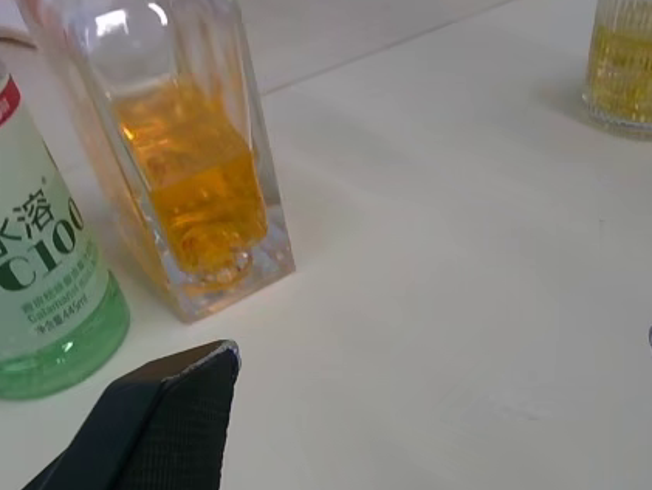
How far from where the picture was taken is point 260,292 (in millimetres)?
262

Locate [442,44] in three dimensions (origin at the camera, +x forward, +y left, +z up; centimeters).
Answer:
(43.9, -8.3, 14.2)

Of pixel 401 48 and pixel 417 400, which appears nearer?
pixel 417 400

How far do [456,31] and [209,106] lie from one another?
0.293m

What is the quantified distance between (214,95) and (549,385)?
0.153m

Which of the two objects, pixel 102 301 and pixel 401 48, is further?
pixel 401 48

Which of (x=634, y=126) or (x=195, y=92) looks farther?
(x=634, y=126)

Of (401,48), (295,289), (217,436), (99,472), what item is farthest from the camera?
(401,48)

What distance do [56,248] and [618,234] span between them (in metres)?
0.224

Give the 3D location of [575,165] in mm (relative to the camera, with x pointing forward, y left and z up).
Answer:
(311, -129, 42)

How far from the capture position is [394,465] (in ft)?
0.629

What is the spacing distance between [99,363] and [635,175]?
0.260 m

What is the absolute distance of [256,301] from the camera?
258 mm

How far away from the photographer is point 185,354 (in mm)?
95

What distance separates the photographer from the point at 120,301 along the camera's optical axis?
24.7 cm

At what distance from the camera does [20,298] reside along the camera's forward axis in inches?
8.05

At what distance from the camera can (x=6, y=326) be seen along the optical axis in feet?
0.683

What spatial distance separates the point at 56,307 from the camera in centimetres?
21.3

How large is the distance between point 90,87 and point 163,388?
0.492ft

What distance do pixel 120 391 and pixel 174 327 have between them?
17.9cm

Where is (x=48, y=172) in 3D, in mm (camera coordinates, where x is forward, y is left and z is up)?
(205, 87, 22)

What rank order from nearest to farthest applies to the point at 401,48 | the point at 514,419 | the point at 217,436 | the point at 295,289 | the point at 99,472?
the point at 99,472, the point at 217,436, the point at 514,419, the point at 295,289, the point at 401,48

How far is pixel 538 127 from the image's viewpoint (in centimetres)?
34.2
